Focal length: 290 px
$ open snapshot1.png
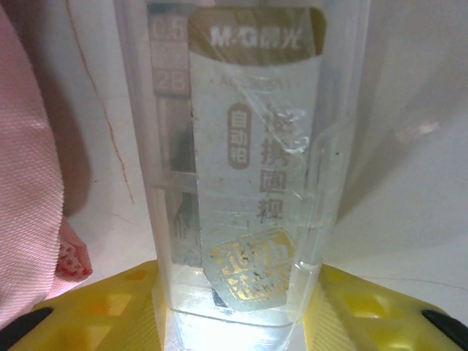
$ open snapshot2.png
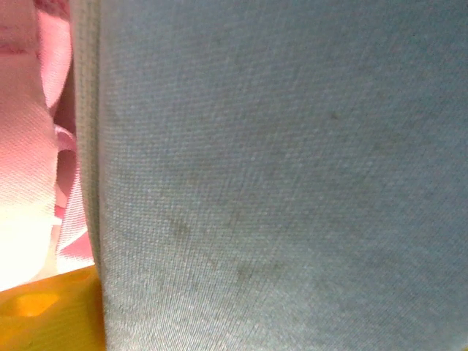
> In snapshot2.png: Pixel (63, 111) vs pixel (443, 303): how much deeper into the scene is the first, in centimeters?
8.2
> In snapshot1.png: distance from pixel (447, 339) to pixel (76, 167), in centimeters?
10.6
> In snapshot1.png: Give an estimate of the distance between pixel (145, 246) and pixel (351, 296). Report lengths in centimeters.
7.2
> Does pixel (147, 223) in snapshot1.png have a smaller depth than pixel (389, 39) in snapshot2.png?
nope
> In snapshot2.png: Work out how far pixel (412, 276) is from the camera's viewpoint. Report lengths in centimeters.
6.3
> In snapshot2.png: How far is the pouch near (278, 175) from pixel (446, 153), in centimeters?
3.3
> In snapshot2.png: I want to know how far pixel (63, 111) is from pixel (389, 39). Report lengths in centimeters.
14.8
